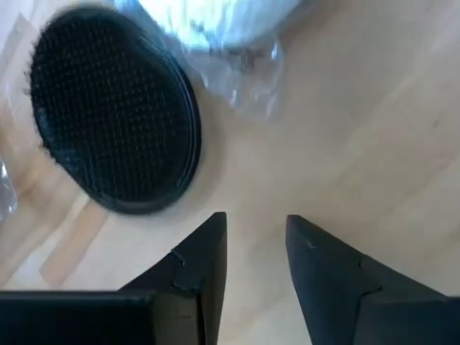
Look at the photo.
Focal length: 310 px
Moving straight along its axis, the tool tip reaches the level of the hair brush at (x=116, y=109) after 1.3in.
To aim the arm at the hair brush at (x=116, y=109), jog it 2.2in to the left and 1.5in up.
